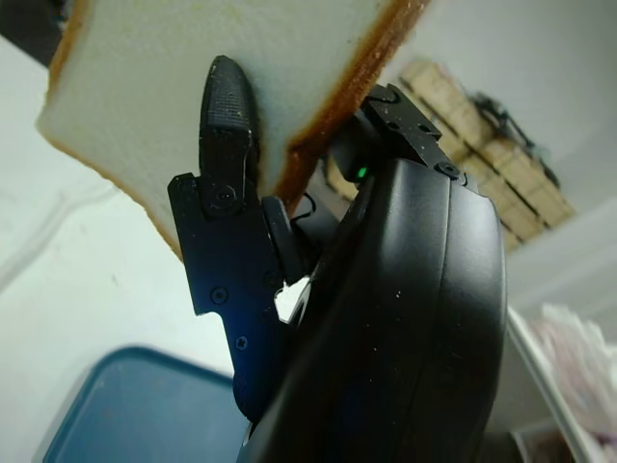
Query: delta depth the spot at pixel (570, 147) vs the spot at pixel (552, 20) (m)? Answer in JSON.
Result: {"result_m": 0.52}
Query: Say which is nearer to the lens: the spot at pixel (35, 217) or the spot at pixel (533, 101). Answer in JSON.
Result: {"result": "spot at pixel (35, 217)"}
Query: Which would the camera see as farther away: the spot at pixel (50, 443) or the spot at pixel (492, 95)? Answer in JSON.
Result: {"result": "spot at pixel (492, 95)"}
